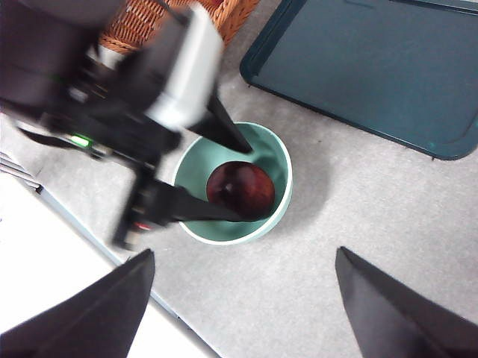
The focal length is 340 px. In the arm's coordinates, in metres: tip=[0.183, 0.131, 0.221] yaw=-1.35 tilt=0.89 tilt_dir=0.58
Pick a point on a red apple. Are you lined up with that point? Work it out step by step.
Red apple: pixel (237, 186)
Spot straight below the gripper: (336, 306)
Gap right in the picture ≈ -0.063 m
Gap up in the picture ≈ 0.094 m
Picture right, in the arm's axes = (cos(yaw), sin(yaw)) = (cos(-1.35), sin(-1.35)) = (0.219, -0.976)
Picture up, in the arm's axes = (-sin(yaw), cos(yaw)) = (0.976, 0.219)
Move = gap right × picture right + gap up × picture up = -0.063 × (0.219, -0.976) + 0.094 × (0.976, 0.219) = (0.078, 0.082) m
Target = tip + move = (0.183, 0.131) + (0.078, 0.082) = (0.261, 0.213) m
Distance to move = √(0.078² + 0.082²) = 0.113 m
Lined up (within 0.02 m)? 0.113 ≥ 0.02, so no
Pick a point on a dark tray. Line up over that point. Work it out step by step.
Dark tray: pixel (385, 66)
Spot straight below the gripper: (336, 306)
Gap right in the picture ≈ 0.076 m
Gap up in the picture ≈ 0.228 m
Picture right, in the arm's axes = (cos(yaw), sin(yaw)) = (cos(-1.35), sin(-1.35)) = (0.219, -0.976)
Picture up, in the arm's axes = (-sin(yaw), cos(yaw)) = (0.976, 0.219)
Move = gap right × picture right + gap up × picture up = 0.076 × (0.219, -0.976) + 0.228 × (0.976, 0.219) = (0.239, -0.024) m
Target = tip + move = (0.183, 0.131) + (0.239, -0.024) = (0.422, 0.107) m
Distance to move = √(0.239² + (-0.024)²) = 0.240 m
Lined up to begin with (within 0.02 m)? 0.240 ≥ 0.02, so no
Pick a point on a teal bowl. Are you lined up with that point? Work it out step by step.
Teal bowl: pixel (205, 156)
Spot straight below the gripper: (336, 306)
Gap right in the picture ≈ -0.109 m
Gap up in the picture ≈ 0.143 m
Picture right, in the arm's axes = (cos(yaw), sin(yaw)) = (cos(-1.35), sin(-1.35)) = (0.219, -0.976)
Picture up, in the arm's axes = (-sin(yaw), cos(yaw)) = (0.976, 0.219)
Move = gap right × picture right + gap up × picture up = -0.109 × (0.219, -0.976) + 0.143 × (0.976, 0.219) = (0.116, 0.138) m
Target = tip + move = (0.183, 0.131) + (0.116, 0.138) = (0.299, 0.269) m
Distance to move = √(0.116² + 0.138²) = 0.180 m
Lined up (within 0.02 m)? 0.180 ≥ 0.02, so no
